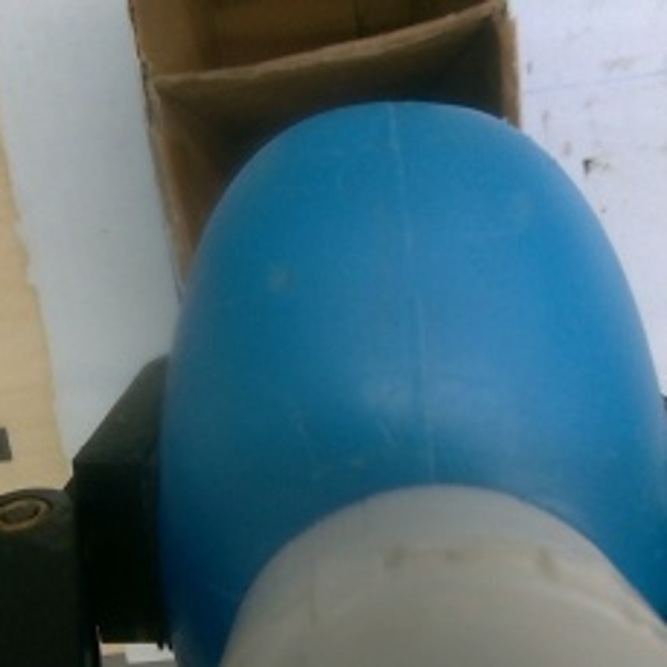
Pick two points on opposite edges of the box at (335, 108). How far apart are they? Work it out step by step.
True size: about 9.9 cm
Edges: (150, 139), (518, 79)
Apparent size = sqrt((518 - 150)^2 + (139 - 79)^2) = 373 px
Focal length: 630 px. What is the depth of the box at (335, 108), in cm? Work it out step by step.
Distance from the camera = focal length * true size / apparent size = 630 * 9.9 / 373 = 16.7 cm
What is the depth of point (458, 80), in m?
0.200
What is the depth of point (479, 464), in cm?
6.5
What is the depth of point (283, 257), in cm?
7.4
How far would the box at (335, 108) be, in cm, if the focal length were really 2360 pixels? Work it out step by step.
Distance from the camera = focal length * true size / apparent size = 2360 * 9.9 / 373 = 62.6 cm
